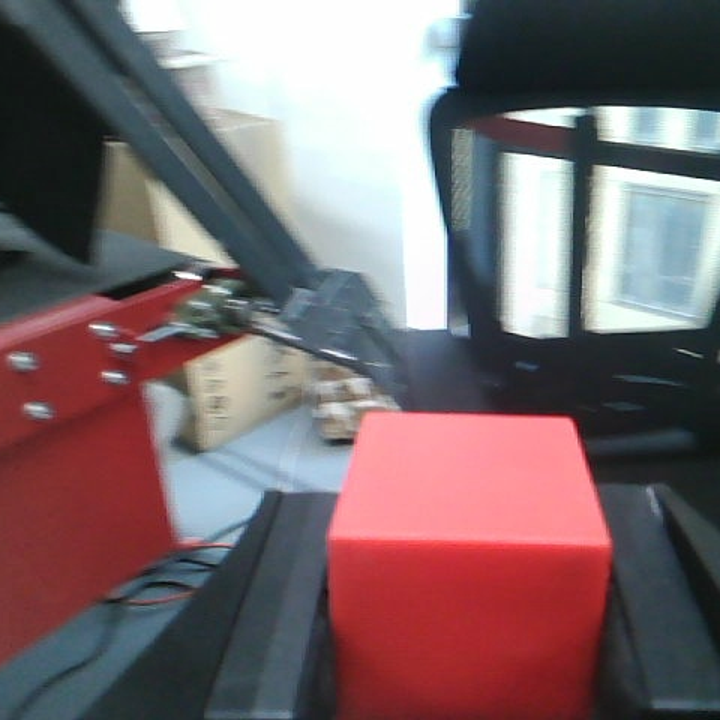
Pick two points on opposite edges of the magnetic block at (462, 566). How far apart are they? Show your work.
True size ≈ 3.5 cm
Edge pixels: (329, 566), (611, 566)
Size in pixels = 611 − 329 = 282 px
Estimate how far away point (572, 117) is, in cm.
96.2
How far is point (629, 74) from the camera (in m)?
0.948
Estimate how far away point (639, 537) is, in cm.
9.8
